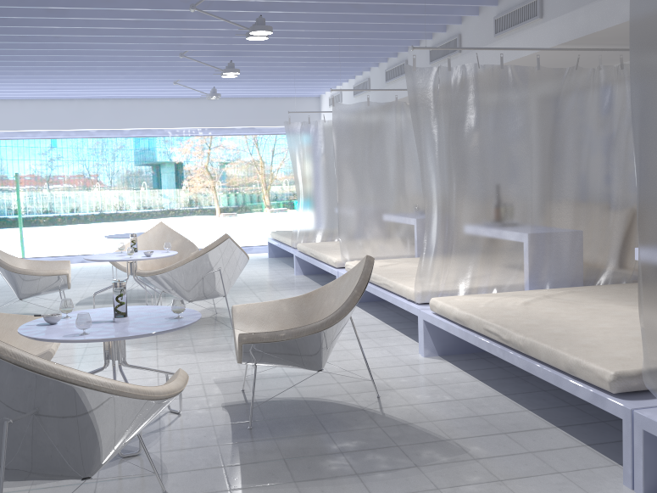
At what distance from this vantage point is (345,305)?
3615 millimetres

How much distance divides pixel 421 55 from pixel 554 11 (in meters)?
2.54

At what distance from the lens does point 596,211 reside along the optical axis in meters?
5.09

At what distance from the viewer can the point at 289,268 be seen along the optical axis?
388 inches

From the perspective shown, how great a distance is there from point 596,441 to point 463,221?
1.95 metres

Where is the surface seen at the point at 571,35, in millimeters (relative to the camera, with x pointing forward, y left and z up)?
(4799, -1565, 1358)

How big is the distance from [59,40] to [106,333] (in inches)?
171

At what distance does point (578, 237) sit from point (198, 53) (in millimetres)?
4408

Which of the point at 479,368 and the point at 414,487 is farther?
the point at 479,368

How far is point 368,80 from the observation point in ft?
30.2

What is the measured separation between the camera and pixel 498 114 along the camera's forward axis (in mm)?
4914

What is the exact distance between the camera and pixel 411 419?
3.63m

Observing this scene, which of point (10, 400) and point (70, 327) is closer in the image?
point (10, 400)

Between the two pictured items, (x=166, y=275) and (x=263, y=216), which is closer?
(x=166, y=275)

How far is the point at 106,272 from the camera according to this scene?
33.0ft

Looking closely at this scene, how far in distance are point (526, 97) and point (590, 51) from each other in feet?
2.63

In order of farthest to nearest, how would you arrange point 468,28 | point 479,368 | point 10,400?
point 468,28 > point 479,368 > point 10,400

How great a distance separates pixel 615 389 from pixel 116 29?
5.23 m

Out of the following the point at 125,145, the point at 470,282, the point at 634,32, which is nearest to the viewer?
the point at 634,32

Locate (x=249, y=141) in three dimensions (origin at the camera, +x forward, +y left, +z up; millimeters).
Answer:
(13482, 1418, 1892)

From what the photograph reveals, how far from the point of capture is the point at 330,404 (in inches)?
154

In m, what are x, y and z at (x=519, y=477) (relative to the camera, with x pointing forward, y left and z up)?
(2.91, -0.73, -0.88)

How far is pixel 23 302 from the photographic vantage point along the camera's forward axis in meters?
7.70
